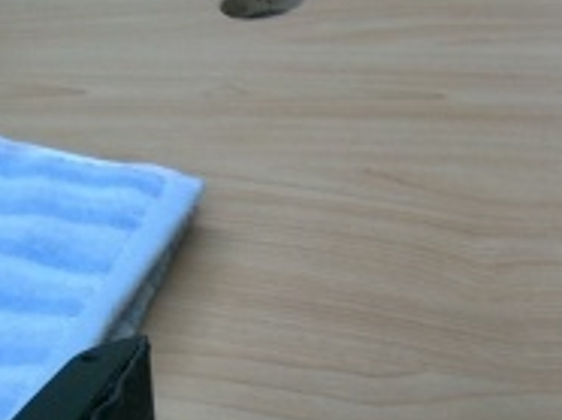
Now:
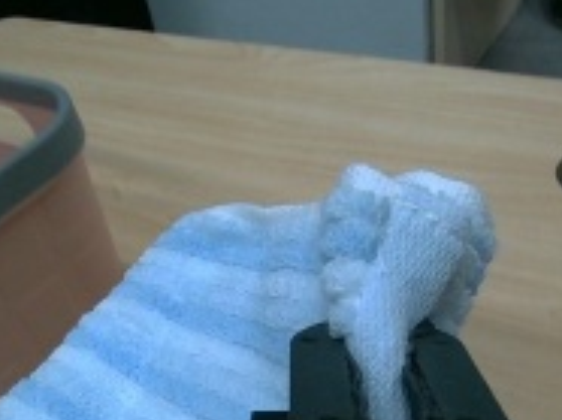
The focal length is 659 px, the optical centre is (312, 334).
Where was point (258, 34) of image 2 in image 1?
hidden
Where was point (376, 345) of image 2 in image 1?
moved
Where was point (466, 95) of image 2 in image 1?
out of view
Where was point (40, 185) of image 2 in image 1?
out of view
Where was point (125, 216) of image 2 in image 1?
out of view
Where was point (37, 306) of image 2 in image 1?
out of view
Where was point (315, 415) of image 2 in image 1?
on the gripper
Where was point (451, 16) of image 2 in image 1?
out of view
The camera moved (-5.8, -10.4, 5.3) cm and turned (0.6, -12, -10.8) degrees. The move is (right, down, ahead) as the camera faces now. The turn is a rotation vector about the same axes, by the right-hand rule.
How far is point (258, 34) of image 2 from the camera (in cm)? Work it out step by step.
In image 1: hidden, so can't triangulate
Depth ≈ 152.9 cm
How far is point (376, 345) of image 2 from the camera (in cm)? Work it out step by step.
In image 1: it moved, so can't triangulate
Depth ≈ 9.3 cm
